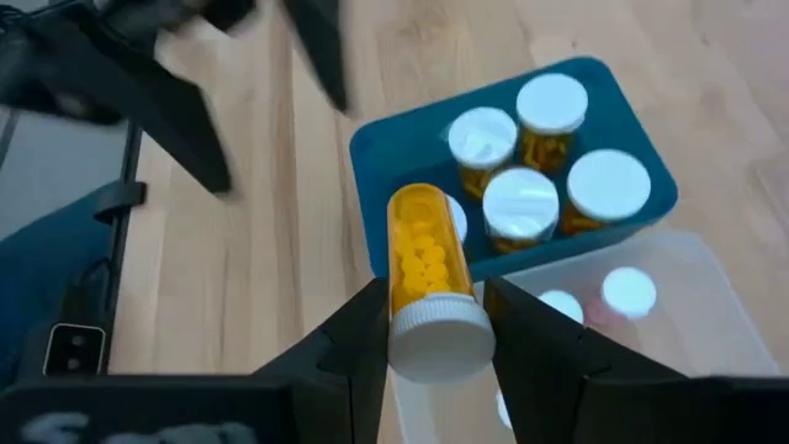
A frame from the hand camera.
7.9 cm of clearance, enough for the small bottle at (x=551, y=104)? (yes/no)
yes
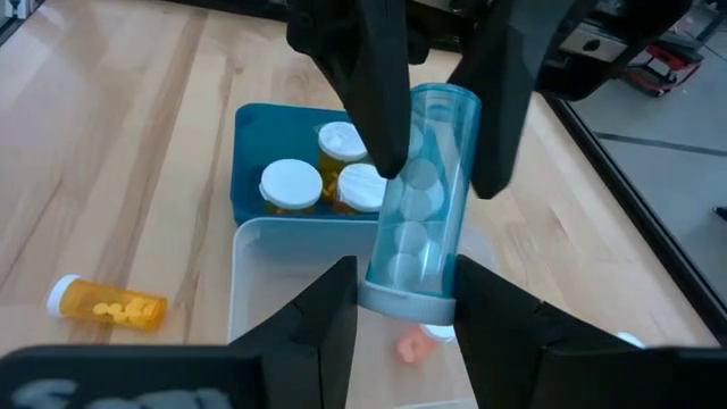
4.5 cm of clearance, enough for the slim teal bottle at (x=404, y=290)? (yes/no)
yes
